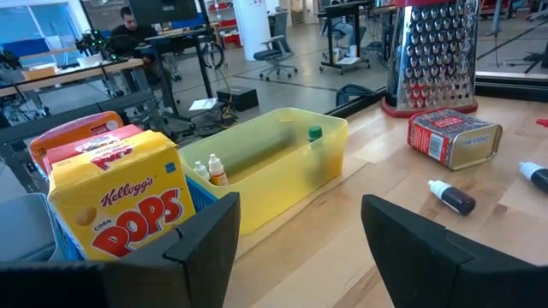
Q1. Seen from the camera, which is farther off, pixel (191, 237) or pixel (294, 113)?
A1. pixel (294, 113)

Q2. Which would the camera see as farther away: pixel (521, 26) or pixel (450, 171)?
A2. pixel (521, 26)

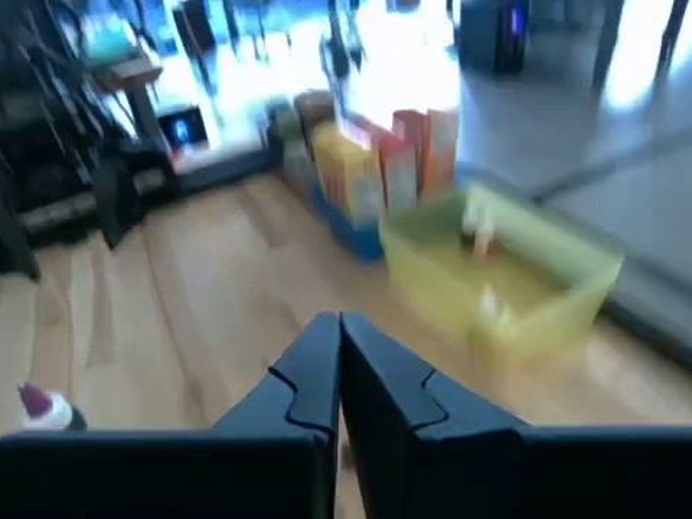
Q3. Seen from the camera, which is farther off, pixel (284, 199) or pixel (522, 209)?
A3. pixel (284, 199)

